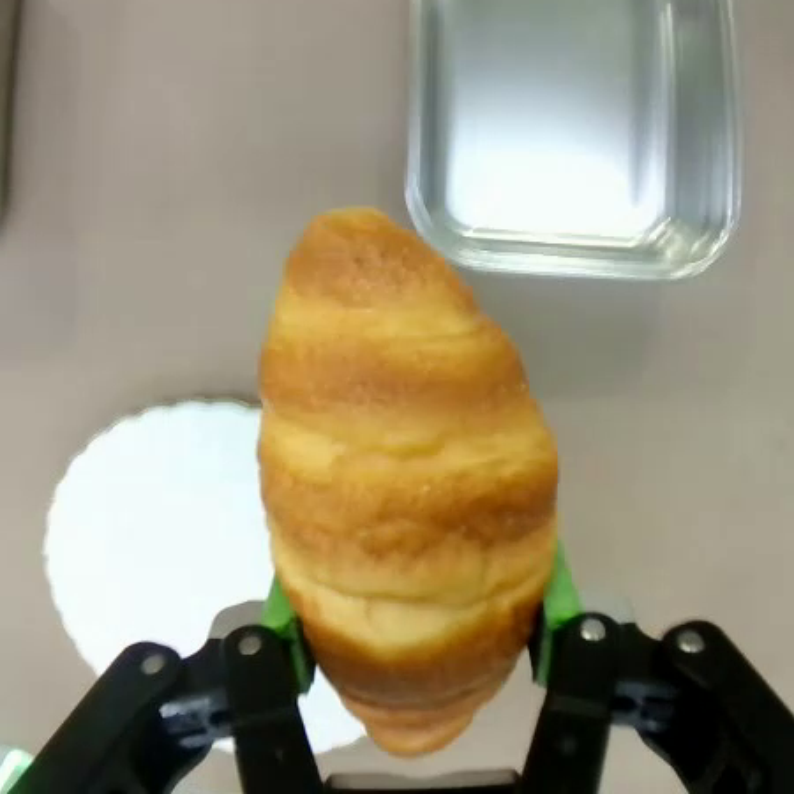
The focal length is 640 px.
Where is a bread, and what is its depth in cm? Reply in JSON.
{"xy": [408, 459], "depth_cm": 9.9}
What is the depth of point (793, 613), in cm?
31.5
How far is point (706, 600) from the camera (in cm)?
31.5
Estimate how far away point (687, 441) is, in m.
0.295
